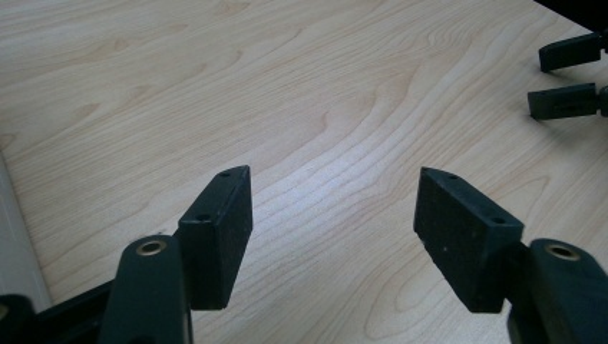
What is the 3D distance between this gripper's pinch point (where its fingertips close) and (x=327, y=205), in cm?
7.9

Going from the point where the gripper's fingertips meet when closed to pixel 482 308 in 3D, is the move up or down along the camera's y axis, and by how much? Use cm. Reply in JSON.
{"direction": "down", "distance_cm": 2.5}

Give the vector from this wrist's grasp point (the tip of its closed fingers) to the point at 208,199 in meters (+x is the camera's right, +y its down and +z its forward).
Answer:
(-0.034, 0.000, -0.034)

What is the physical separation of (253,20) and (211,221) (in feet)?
0.880

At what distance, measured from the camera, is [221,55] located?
0.258m

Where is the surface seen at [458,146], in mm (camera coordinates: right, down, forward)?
(113, -19, 228)

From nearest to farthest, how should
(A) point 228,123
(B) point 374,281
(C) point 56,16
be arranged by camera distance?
1. (B) point 374,281
2. (A) point 228,123
3. (C) point 56,16

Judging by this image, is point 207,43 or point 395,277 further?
point 207,43

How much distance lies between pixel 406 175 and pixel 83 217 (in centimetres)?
19.7

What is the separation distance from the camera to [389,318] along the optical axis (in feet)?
0.524

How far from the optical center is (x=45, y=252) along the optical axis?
161mm

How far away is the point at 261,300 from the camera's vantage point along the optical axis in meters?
0.159

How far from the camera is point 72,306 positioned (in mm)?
61

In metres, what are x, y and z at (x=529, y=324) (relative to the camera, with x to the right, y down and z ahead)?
(0.044, 0.030, 0.061)

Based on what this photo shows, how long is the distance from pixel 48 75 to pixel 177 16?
115 millimetres

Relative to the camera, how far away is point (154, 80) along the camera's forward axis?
23.6 cm

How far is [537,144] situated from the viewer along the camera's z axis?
0.238 meters

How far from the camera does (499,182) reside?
0.701 ft

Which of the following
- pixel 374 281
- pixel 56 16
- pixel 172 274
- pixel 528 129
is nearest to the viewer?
pixel 172 274

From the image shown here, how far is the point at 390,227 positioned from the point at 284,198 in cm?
6.7

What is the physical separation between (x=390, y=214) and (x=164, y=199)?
0.449ft

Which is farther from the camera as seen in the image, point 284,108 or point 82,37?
point 82,37

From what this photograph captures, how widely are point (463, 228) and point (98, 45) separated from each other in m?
0.296

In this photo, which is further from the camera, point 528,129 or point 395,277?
point 528,129

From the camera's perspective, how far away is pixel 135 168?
0.193m

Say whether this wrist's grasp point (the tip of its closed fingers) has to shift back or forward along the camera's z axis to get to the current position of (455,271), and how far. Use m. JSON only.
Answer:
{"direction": "back", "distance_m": 0.033}

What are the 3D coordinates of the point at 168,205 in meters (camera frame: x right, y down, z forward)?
(-0.080, 0.020, 0.182)
